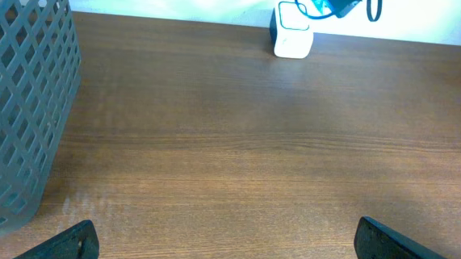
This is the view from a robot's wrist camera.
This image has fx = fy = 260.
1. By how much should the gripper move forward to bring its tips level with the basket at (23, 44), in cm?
The approach-axis offset between the TCP and the basket at (23, 44) is 22.3 cm.
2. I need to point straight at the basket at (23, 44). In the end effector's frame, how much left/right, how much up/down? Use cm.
Aligning the claw with the basket at (23, 44) in the gripper's frame takes 21.9 cm left and 4.3 cm up.
